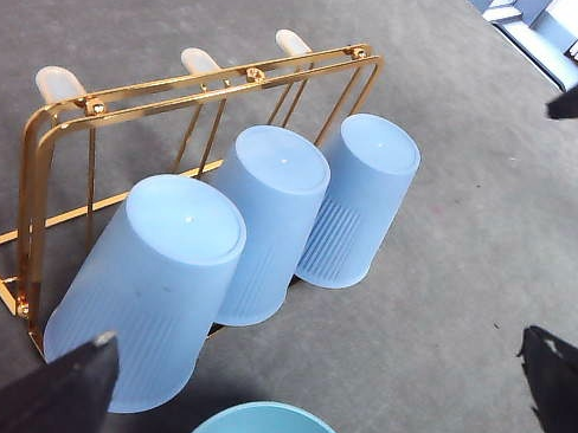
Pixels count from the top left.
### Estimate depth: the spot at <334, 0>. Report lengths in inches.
29.3 in, roughly.

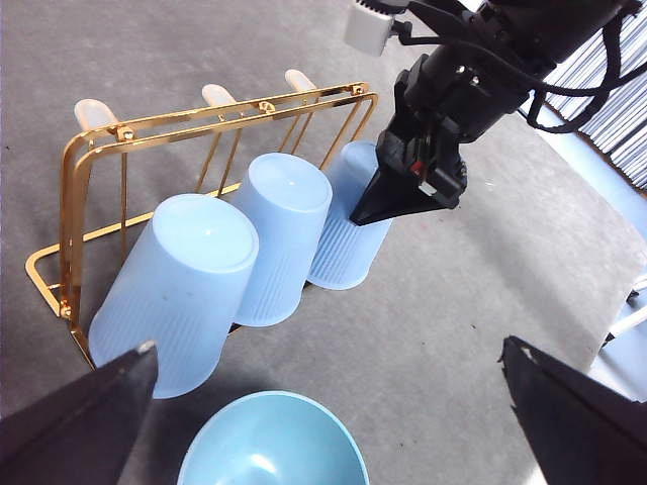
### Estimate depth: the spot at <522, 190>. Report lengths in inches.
28.7 in, roughly.

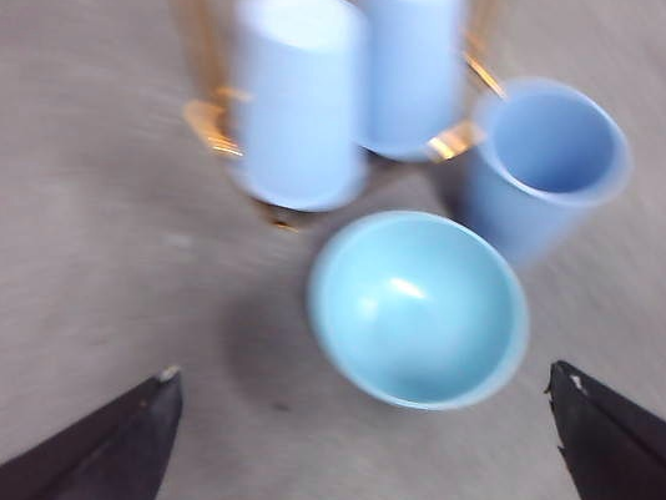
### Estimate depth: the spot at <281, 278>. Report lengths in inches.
15.4 in, roughly.

